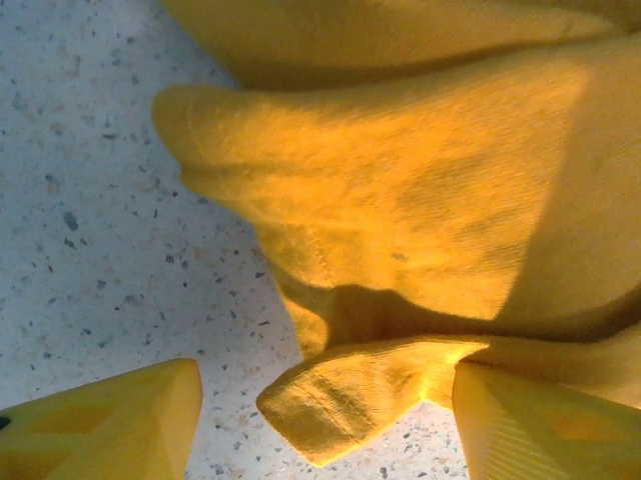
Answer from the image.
Estimate depth: the spot at pixel (265, 349). In cm, please.
Roughly 11.8 cm.
Estimate depth: the spot at pixel (319, 211). In cm, please.
Roughly 8.8 cm.
Estimate depth: the spot at pixel (624, 83). In cm, please.
Roughly 7.5 cm.
Estimate depth: the spot at pixel (332, 434). In cm, please.
Roughly 9.7 cm.
Estimate depth: the spot at pixel (436, 446). In cm, please.
Roughly 12.6 cm.
